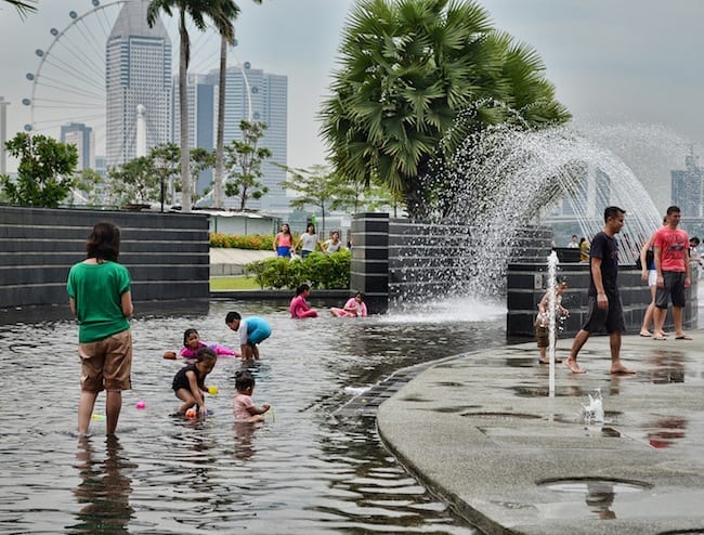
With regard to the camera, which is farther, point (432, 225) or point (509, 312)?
point (432, 225)

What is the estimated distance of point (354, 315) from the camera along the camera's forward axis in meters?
22.4

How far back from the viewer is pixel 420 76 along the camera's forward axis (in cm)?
3250

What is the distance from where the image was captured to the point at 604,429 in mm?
8875

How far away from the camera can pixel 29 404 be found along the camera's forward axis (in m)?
10.6

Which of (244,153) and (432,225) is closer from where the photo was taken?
(432,225)

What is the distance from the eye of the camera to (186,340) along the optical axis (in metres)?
12.6

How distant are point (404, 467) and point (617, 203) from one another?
21027 millimetres

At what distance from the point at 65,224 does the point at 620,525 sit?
22104mm

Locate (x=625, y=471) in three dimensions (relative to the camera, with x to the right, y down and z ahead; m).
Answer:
(1.60, 1.19, 7.20)

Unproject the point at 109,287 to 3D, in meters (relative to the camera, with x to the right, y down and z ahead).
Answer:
(-1.75, 0.14, 8.89)

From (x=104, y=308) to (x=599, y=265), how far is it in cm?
561

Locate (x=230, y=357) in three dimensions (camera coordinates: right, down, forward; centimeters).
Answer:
(-145, 107, 1460)

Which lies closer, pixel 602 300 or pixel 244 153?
pixel 602 300

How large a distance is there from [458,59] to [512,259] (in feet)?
18.6

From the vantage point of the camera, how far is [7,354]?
14992 mm

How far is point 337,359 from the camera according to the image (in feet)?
48.2

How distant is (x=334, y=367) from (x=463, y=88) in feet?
65.1

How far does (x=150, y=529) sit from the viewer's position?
6008mm

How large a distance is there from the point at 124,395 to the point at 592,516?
19.9 feet

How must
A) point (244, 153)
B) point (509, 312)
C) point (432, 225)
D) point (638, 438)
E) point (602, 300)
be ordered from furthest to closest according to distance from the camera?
point (244, 153) → point (432, 225) → point (509, 312) → point (602, 300) → point (638, 438)

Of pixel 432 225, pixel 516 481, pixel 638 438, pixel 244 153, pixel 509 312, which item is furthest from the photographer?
pixel 244 153

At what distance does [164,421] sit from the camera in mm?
9688
